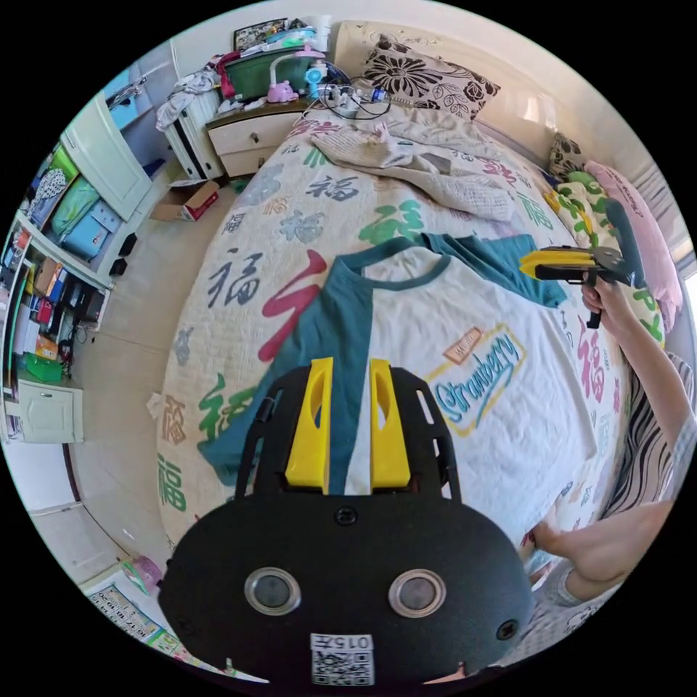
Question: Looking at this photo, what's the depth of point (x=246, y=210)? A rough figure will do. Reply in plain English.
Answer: Estimated at 30 cm.

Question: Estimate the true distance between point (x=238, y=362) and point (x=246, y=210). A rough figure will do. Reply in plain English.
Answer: Around 30 cm.

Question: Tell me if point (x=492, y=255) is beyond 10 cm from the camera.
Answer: yes

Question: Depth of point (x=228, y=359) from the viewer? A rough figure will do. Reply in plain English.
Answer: The camera is 24 cm from point (x=228, y=359).

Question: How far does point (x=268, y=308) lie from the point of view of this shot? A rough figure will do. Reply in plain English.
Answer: Point (x=268, y=308) sits about 26 cm away.

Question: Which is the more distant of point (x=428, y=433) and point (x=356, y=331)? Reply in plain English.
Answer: It's point (x=356, y=331).

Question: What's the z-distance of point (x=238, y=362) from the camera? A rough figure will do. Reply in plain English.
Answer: About 24 cm.

